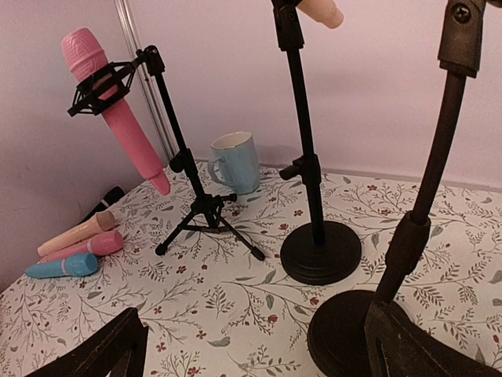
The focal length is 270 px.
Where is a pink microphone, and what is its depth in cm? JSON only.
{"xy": [82, 51], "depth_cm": 21.9}
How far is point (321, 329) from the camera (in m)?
0.243
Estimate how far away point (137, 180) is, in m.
0.807
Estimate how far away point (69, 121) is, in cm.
60.0
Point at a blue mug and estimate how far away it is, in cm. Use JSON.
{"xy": [236, 159], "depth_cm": 48.6}
